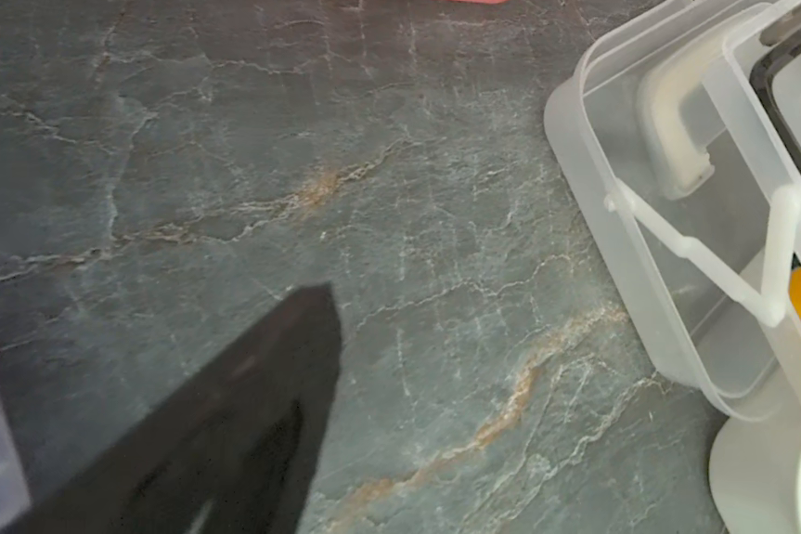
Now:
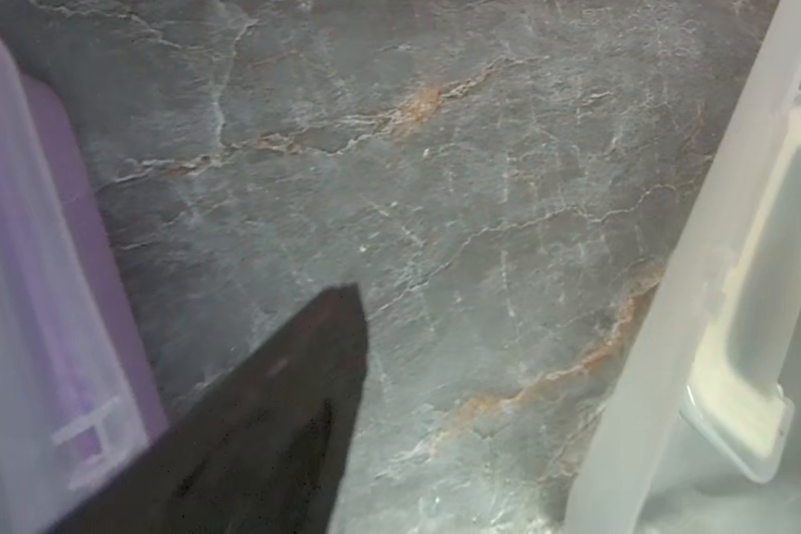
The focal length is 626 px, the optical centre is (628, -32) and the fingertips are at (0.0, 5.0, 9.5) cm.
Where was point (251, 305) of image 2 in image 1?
[134, 400]
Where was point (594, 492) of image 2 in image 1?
out of view
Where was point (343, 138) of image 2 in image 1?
[239, 225]
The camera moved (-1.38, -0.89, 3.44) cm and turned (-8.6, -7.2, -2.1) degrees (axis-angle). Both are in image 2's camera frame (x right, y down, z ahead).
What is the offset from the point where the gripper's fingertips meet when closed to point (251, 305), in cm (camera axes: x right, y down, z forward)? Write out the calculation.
Same point in image 1: (134, 400)
Lens distortion: small
Corrected for the turn = (134, 400) rotated by (8.6, 7.2, 2.1) degrees = (271, 232)
Disparity in y = 232 - 305 = -73 px
Pixels from centre = 232 - (-32) = 264 px
Depth = (focal length * move down - pixels from centre * move ahead) / disparity = (626 * (-0.89) - 264 * 3.44) / (-73) = (-557.14 - 908.16) / (-73) = -1465.3 / (-73) = 20.1 cm
Right of the camera ≈ -12.2 cm
Down from the camera ≈ 10.2 cm
From the fingertips = (right, down, depth) - fingertips = (-12.2, 10.2, 20.1) - (0.0, 5.0, 9.5) = (-12.2, 5.2, 10.6) cm
Between the fingers? no
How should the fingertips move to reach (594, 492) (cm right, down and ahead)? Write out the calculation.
Same point in image 1: out of view, so can't triangulate
Depth ≈ 21.8 cm
Right of the camera ≈ -1.2 cm
Down from the camera ≈ 17.1 cm
From the fingertips = (right, down, depth) - fingertips = (-1.2, 17.1, 21.8) - (0.0, 5.0, 9.5) = (-1.2, 12.1, 12.3) cm
Between the fingers? no
